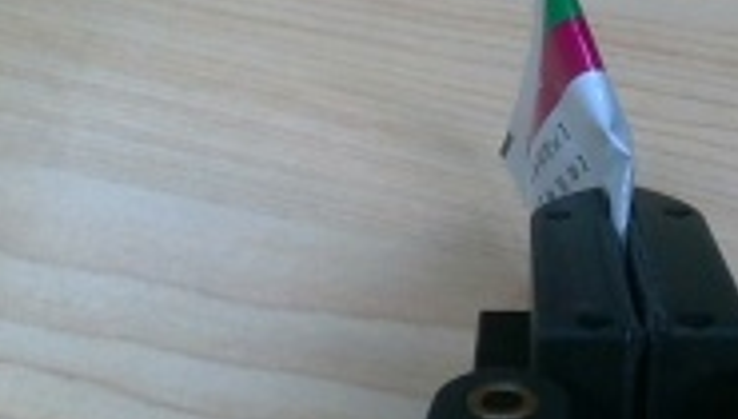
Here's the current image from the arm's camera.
<question>the depth at the point at x=97, y=109?
a) 10.2 cm
b) 18.9 cm</question>
<answer>b) 18.9 cm</answer>
<question>Tell me the distance between the point at x=696, y=393 and the point at x=97, y=109.
a) 14.5 cm
b) 28.0 cm</question>
<answer>a) 14.5 cm</answer>
<question>camera to the point at x=696, y=393 distance pls
a) 7.7 cm
b) 12.1 cm
c) 29.8 cm
d) 18.9 cm</question>
<answer>a) 7.7 cm</answer>
<question>Find the real distance, not the image one, between the point at x=412, y=177 and the point at x=49, y=369.
a) 7.4 cm
b) 3.7 cm
c) 1.8 cm</question>
<answer>a) 7.4 cm</answer>
<question>How far away from the viewer does the point at x=600, y=417 sit?
a) 14.4 cm
b) 4.3 cm
c) 7.8 cm
d) 2.3 cm</question>
<answer>c) 7.8 cm</answer>
<question>Depth to the point at x=85, y=253, please.
a) 17.2 cm
b) 9.7 cm
c) 30.7 cm</question>
<answer>a) 17.2 cm</answer>
<question>Using depth, how far is the point at x=488, y=209 from the point at x=600, y=417?
a) 21.2 cm
b) 46.5 cm
c) 9.7 cm</question>
<answer>c) 9.7 cm</answer>
<question>what is distance of the point at x=488, y=209 to the camera
a) 17.3 cm
b) 28.8 cm
c) 47.9 cm</question>
<answer>a) 17.3 cm</answer>
